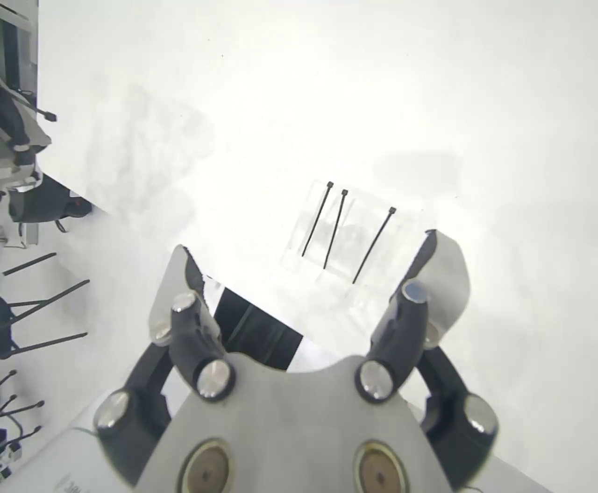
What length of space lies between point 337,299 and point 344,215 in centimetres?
9.5

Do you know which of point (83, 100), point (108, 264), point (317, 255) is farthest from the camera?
point (108, 264)

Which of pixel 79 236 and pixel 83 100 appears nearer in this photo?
pixel 83 100

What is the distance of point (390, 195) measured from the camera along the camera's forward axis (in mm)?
209

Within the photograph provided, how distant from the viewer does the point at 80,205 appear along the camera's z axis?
55.25 inches

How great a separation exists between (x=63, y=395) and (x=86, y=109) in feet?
12.303

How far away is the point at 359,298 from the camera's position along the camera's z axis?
23.4cm

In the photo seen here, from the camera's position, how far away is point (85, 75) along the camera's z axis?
322 mm

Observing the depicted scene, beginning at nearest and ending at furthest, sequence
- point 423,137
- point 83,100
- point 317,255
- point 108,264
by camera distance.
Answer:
point 423,137
point 317,255
point 83,100
point 108,264

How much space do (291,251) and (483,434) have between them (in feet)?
0.673

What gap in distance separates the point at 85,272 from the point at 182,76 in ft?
7.122

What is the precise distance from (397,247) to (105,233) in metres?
1.958

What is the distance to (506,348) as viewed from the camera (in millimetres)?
196

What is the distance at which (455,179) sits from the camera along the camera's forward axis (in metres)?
0.189

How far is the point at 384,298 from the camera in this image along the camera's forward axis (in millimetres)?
226

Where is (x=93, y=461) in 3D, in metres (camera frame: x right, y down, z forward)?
(-0.265, 0.283, 0.257)

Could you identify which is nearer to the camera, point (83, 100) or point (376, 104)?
point (376, 104)

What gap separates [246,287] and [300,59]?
26.8 centimetres

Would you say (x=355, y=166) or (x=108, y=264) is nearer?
(x=355, y=166)

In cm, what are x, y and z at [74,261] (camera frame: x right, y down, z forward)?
(-185.0, 19.8, 167.6)

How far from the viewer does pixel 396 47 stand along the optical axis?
187 millimetres

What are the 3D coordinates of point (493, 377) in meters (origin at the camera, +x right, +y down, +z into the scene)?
(0.184, 0.136, 0.203)

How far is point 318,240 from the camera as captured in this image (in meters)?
0.240
